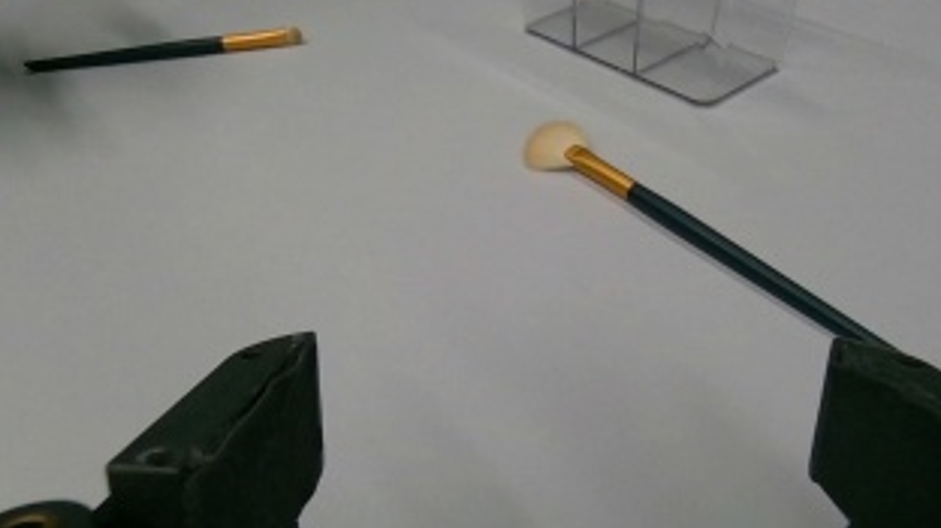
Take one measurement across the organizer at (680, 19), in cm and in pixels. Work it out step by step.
True size ≈ 13.0 cm
Opposite edges: (529, 31), (788, 31)
Apparent size = 788 - 529 = 259 px
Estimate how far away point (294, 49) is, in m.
0.37
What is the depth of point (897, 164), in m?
0.25
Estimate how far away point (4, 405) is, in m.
0.20
